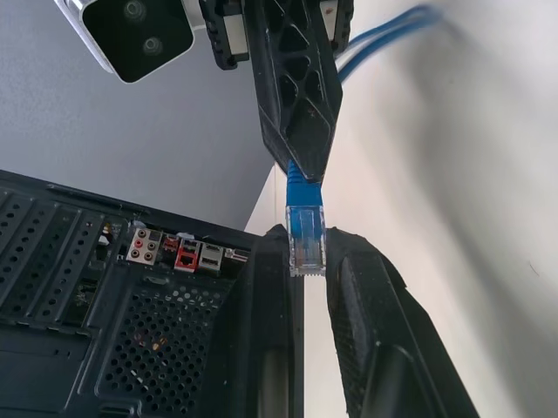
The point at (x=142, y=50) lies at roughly 14.9 cm from the camera.
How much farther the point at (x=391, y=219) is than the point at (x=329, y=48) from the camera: 12.9 cm.
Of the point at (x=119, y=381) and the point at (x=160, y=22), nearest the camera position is the point at (x=160, y=22).
